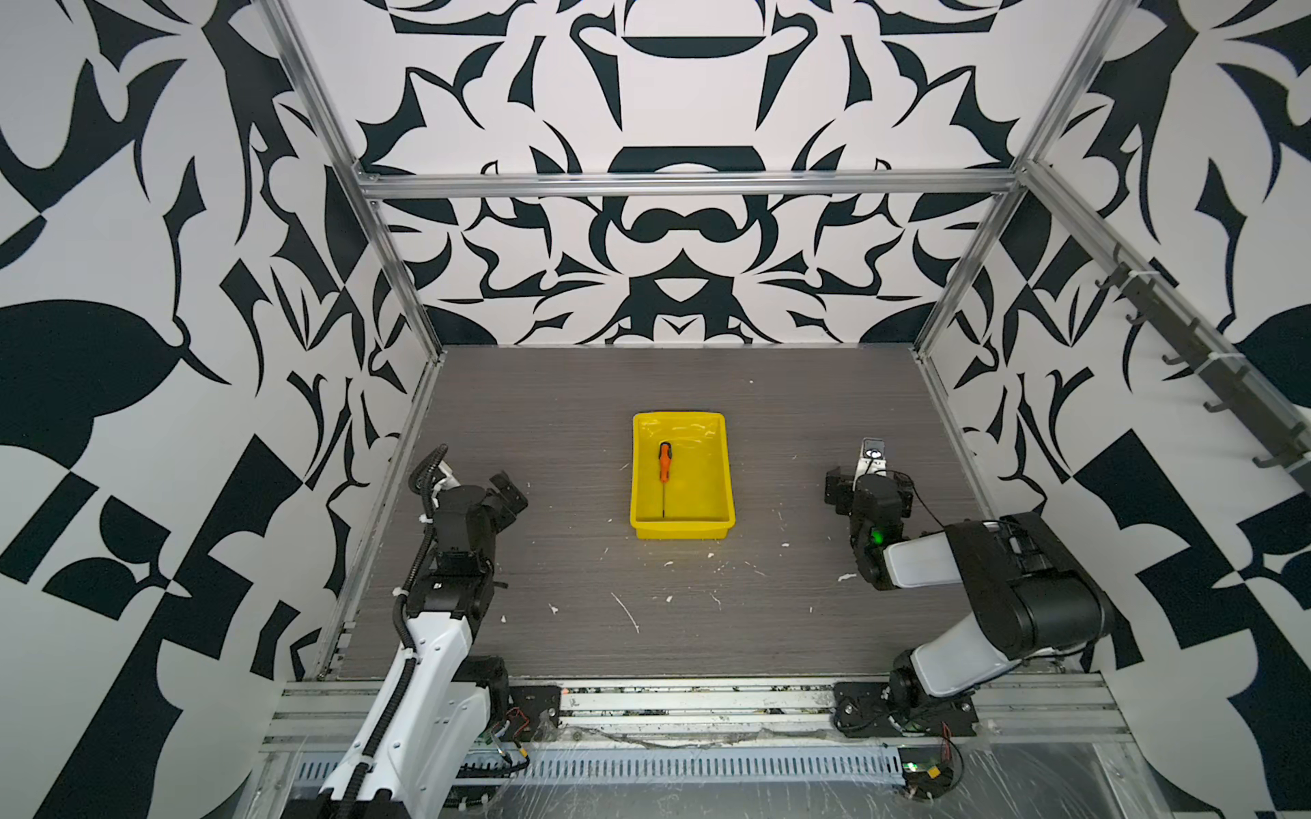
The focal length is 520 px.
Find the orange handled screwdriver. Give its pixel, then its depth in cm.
(664, 453), 101.9 cm
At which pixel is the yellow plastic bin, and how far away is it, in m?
(681, 484), 0.996 m
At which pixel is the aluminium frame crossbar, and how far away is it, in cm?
(364, 183), 93.3 cm
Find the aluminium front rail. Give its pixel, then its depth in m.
(1025, 711), 0.769 m
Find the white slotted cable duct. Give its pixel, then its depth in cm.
(799, 766), 71.6 cm
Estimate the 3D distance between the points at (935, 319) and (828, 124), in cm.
54.3
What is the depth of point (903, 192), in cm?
99.2
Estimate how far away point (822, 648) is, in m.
0.817
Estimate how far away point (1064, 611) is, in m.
0.461
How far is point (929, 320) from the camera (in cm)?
122.0
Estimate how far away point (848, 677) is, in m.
0.788
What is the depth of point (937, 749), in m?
0.728
